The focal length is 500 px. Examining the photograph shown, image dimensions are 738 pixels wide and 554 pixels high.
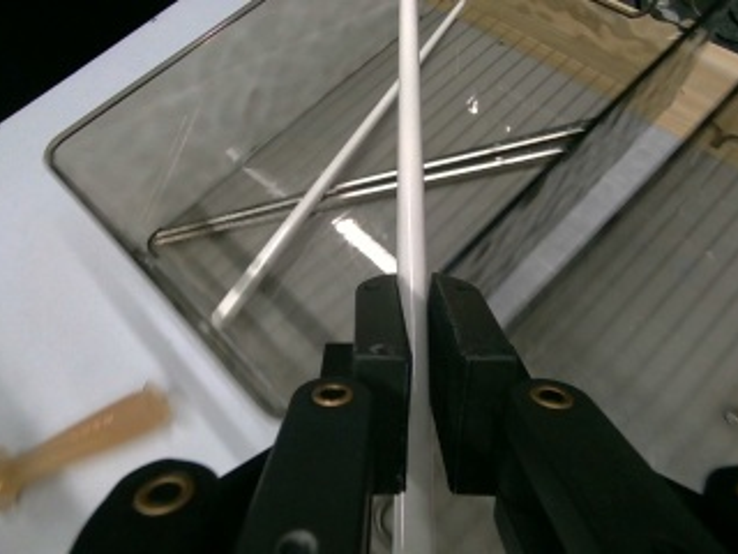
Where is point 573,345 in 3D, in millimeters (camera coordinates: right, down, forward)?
(87, 29, 215)

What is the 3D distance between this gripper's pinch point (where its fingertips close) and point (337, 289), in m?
0.129

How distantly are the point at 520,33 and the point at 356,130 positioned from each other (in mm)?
116

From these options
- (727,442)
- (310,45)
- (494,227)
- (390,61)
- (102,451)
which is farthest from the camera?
(390,61)

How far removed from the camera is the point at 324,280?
0.796ft

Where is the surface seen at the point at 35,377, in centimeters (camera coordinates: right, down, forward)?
(-16.1, 4.9, 23.9)

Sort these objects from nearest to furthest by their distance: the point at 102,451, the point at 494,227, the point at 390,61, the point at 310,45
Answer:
the point at 494,227 → the point at 102,451 → the point at 310,45 → the point at 390,61

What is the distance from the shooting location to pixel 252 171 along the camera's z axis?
0.277 m

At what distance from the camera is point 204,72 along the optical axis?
231 mm

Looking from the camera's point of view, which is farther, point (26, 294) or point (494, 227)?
point (26, 294)

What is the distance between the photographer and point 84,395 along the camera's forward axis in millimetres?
232

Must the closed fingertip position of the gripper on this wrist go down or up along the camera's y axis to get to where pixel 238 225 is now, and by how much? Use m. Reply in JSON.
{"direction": "up", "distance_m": 0.034}

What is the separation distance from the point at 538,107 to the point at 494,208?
6.9 centimetres

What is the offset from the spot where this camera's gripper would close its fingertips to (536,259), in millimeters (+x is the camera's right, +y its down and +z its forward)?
(71, -15, 122)

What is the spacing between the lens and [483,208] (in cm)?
24.8

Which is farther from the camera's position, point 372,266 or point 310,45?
point 310,45

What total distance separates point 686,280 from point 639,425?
7.1cm

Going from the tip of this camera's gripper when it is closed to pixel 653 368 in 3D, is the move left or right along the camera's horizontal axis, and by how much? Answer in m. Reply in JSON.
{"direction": "right", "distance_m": 0.110}

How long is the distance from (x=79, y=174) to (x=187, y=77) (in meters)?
0.064

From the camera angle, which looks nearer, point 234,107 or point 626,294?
point 626,294

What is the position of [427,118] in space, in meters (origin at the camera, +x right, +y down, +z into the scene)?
(0.033, -0.088, 0.278)

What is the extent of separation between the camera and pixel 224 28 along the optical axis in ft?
0.739

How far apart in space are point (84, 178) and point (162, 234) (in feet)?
0.177

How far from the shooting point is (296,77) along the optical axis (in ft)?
0.892

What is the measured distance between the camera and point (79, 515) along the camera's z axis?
20.8 cm

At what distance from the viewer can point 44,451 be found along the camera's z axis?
209mm

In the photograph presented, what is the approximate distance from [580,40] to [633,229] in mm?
118
